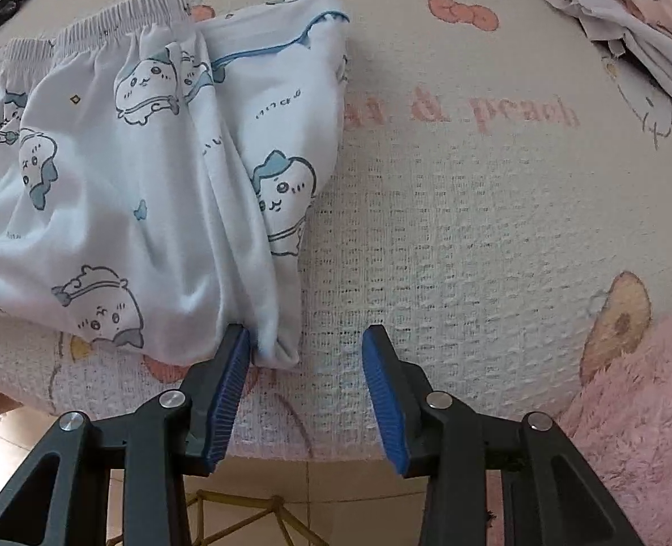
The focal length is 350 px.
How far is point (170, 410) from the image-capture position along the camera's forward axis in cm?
7.4

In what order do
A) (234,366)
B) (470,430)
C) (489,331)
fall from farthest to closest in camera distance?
(489,331) > (234,366) > (470,430)

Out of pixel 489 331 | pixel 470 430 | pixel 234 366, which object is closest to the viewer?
pixel 470 430

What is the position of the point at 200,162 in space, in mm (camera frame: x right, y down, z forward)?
(-51, -42, 119)

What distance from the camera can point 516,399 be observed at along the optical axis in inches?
5.27

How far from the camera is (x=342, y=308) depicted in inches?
5.43

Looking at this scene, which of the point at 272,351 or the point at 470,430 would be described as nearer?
the point at 470,430

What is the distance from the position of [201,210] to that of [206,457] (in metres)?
0.085

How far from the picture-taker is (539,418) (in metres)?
0.075

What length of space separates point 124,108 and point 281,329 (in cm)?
11.8

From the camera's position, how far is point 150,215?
0.374ft

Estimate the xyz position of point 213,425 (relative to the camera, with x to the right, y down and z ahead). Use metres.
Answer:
(-0.028, 0.037, 0.074)

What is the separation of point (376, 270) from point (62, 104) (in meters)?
0.172

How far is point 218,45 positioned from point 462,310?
0.171 metres

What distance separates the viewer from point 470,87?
166 mm

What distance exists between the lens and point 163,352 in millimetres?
116

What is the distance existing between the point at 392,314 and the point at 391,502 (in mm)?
662

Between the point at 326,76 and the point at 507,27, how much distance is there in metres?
0.174

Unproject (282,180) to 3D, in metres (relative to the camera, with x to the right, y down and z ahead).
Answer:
(-0.019, -0.033, 0.119)

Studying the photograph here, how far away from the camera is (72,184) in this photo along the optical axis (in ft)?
0.353

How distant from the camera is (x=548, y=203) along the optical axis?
153 mm

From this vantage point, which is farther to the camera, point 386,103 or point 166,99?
point 386,103
